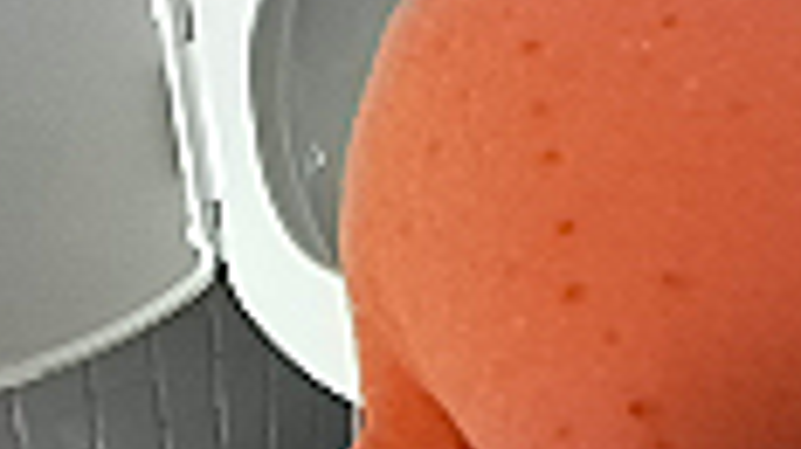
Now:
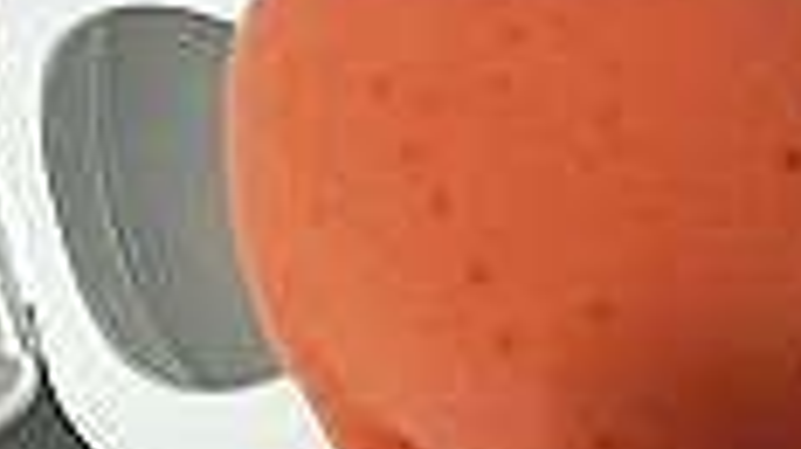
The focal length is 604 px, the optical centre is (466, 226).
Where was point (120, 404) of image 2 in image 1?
[297, 294]
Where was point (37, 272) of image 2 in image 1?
[228, 170]
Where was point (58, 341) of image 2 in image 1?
[237, 233]
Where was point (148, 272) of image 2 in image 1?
[315, 184]
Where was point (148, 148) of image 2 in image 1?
[324, 70]
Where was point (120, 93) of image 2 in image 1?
[310, 15]
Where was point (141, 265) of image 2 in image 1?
[309, 177]
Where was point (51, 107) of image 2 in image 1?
[261, 21]
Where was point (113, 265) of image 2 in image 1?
[289, 173]
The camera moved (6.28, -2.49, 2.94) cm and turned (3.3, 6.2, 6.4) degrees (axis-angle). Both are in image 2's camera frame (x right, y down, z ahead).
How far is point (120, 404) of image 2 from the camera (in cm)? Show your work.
Same point in image 1: (297, 294)
Lens distortion: small
With the camera's turn undone = (297, 294) rotated by (-3.3, -6.2, -6.4) degrees = (233, 356)
Disparity in x = 233 - 120 = 113 px
Pixels from centre = 233 - 466 = -233 px
Depth = (focal length * move right - pixels from centre * move ahead) / disparity = (604 * 6.28 - (-233) * 2.94) / 113 = (3793.12 - (-685.02)) / 113 = 4478.14 / 113 = 39.6 cm
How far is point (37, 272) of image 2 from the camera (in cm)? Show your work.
Same point in image 1: (228, 170)
Lens distortion: small
With the camera's turn undone = (228, 170) rotated by (-3.3, -6.2, -6.4) degrees = (147, 235)
Disparity in x = 147 - 37 = 110 px
Pixels from centre = 147 - 466 = -319 px
Depth = (focal length * move right - pixels from centre * move ahead) / disparity = (604 * 6.28 - (-319) * 2.94) / 110 = (3793.12 - (-937.86)) / 110 = 4730.98 / 110 = 43.0 cm
